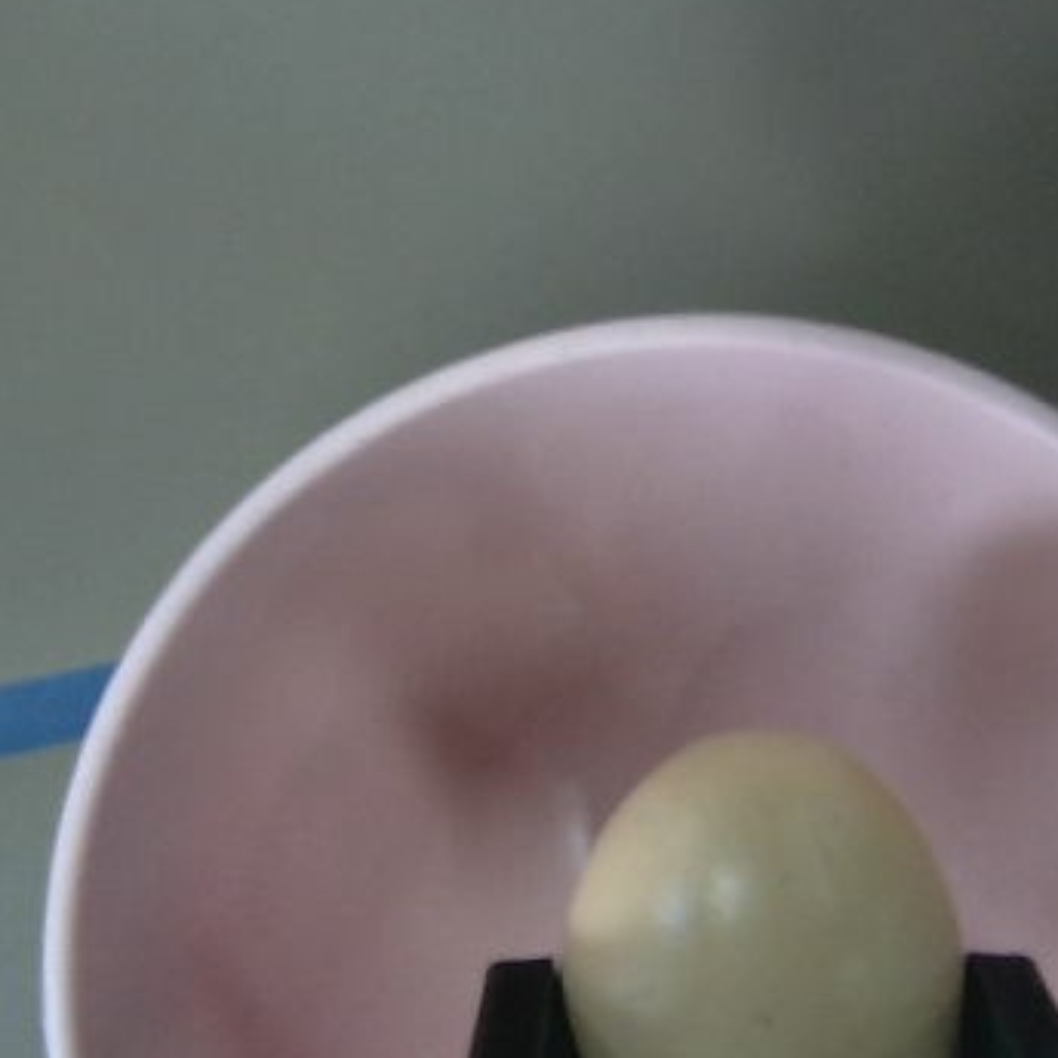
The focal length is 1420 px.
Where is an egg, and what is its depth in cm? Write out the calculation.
Pixel: (764, 970)
Opposite edges: (567, 998), (958, 998)
Apparent size = 958 - 567 = 391 px
Physical size: about 3.9 cm
Distance = focal length * physical size / apparent size = 1420 * 3.9 / 391 = 14.2 cm
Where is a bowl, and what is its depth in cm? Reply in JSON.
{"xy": [607, 542], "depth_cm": 17.6}
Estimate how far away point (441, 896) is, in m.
0.18
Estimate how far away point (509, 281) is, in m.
0.20
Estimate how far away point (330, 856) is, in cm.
17.8
